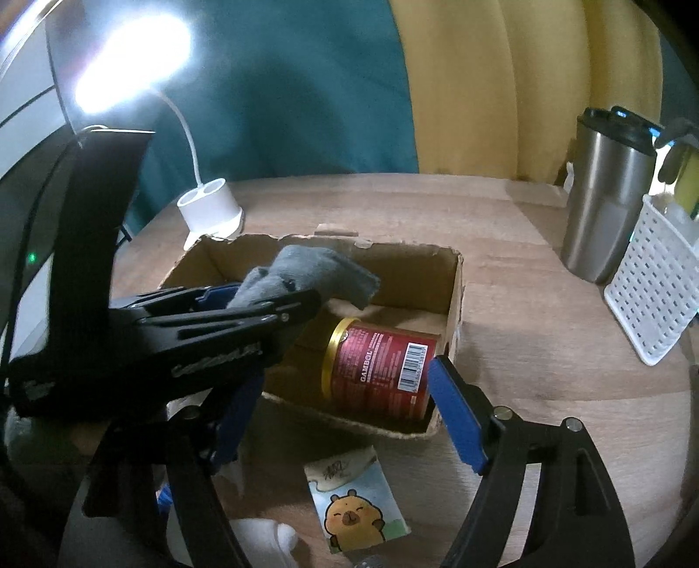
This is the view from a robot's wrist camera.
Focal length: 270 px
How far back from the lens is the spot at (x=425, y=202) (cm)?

34.0

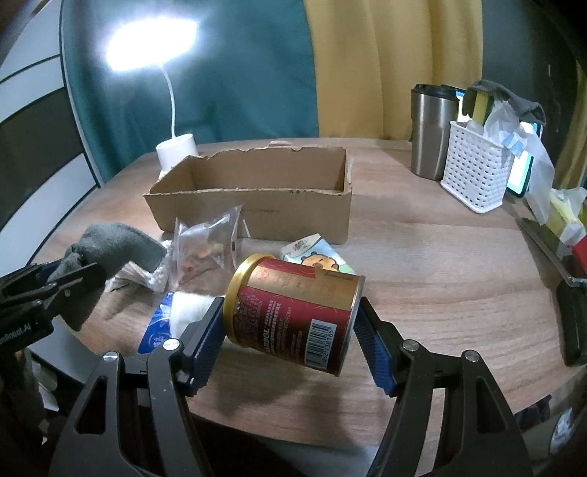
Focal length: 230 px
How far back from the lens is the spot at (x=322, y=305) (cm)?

9.0

